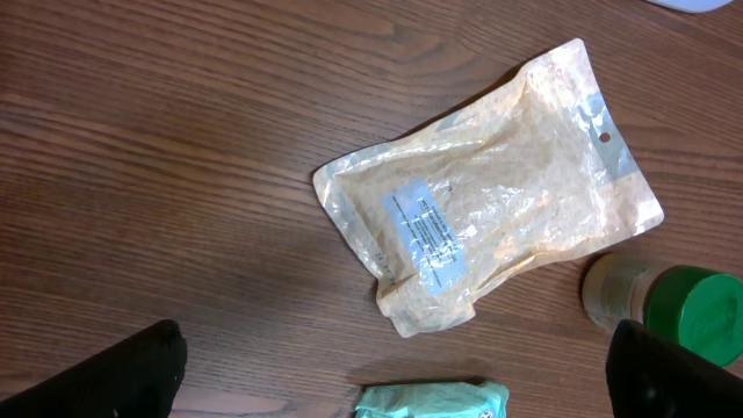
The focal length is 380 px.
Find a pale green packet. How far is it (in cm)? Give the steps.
Position in the image: (460, 400)
Endpoints: (361, 400), (506, 400)
Apparent span = 506 - 361 = 145 px
Actual span ≈ 11.1 cm
Depth = focal length · actual span / apparent span = 380 · 11.1 / 145 = 29.1 cm
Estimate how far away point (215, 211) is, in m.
0.255
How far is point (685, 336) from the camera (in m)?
0.243
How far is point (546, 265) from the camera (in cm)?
31.4
